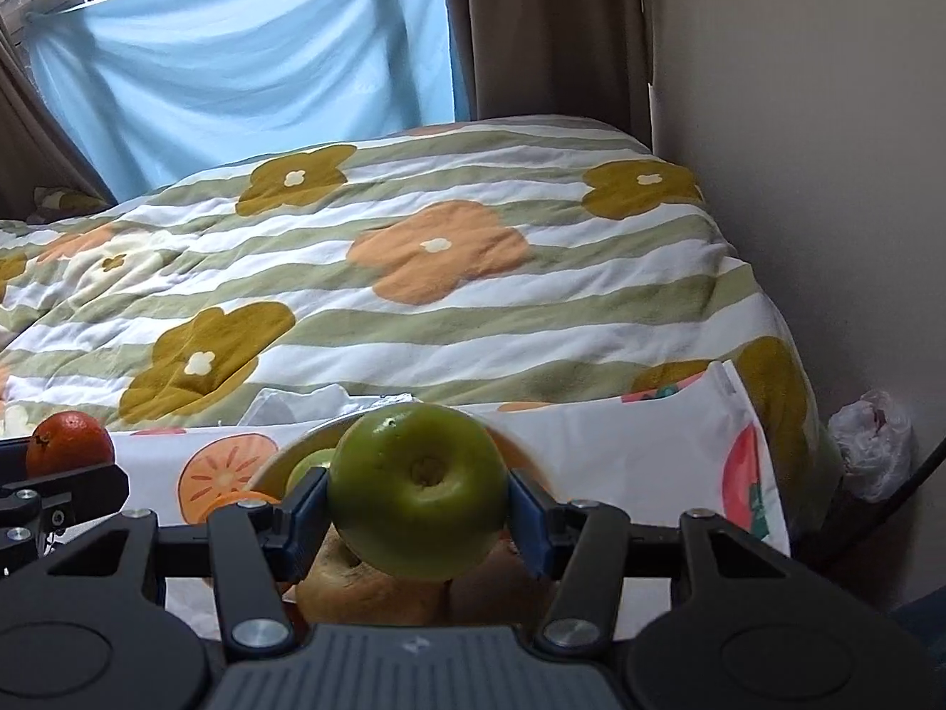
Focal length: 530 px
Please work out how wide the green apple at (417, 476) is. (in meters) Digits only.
0.043

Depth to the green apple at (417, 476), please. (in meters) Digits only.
0.122

